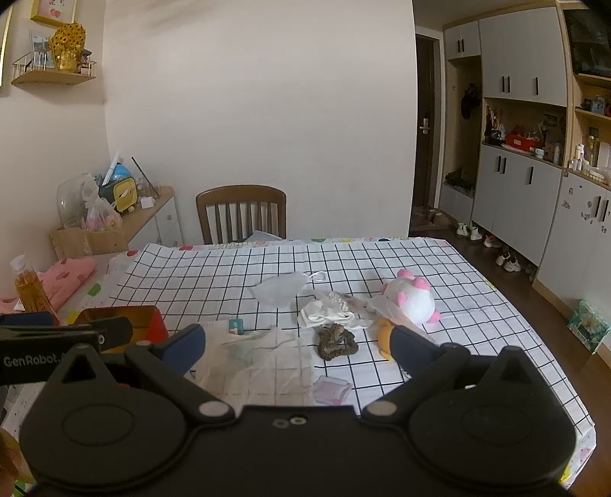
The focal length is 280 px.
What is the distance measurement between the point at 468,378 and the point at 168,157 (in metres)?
1.49

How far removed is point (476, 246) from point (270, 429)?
9.518 feet

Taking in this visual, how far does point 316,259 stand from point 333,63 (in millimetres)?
1043

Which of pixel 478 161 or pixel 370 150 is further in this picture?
pixel 478 161

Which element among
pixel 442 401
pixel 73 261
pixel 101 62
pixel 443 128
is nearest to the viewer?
pixel 442 401

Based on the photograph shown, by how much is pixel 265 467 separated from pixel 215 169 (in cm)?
143.1

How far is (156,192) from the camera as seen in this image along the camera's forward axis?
123.8 centimetres

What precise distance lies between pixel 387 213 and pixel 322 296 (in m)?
1.19

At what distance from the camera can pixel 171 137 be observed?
1.21 meters

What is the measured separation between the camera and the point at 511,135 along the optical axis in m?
1.80

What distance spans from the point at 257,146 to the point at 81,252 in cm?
92.4

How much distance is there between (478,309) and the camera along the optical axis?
505mm

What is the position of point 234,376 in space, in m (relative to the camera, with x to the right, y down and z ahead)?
(-0.099, 0.175, 0.399)

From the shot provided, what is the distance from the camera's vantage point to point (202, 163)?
1296 millimetres

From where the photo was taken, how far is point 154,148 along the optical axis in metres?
1.22

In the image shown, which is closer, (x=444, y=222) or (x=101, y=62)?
(x=101, y=62)

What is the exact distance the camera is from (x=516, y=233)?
1.88m

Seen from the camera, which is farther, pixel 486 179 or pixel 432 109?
pixel 432 109

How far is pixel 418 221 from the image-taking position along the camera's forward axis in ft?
9.53

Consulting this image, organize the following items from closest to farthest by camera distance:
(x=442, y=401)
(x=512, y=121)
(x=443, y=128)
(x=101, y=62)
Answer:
(x=442, y=401), (x=101, y=62), (x=512, y=121), (x=443, y=128)

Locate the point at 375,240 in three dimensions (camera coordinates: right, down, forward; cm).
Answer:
(21.9, -5.8, 80.3)

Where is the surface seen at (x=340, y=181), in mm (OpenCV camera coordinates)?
(214, -412, 1422)

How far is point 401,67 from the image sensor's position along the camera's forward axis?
45.28 inches
